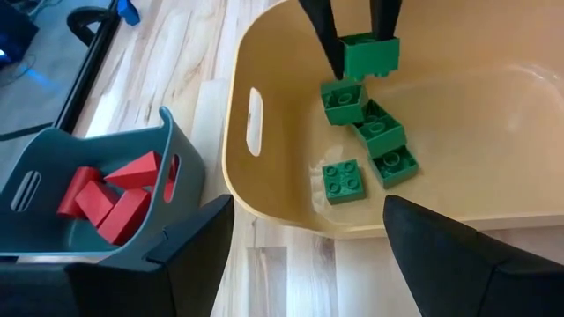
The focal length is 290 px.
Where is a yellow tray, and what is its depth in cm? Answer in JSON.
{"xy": [471, 93], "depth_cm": 27.0}
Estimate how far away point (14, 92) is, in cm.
240.4
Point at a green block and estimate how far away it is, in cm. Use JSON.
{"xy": [341, 173], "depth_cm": 25.8}
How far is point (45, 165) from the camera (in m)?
0.332
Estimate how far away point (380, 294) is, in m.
0.223
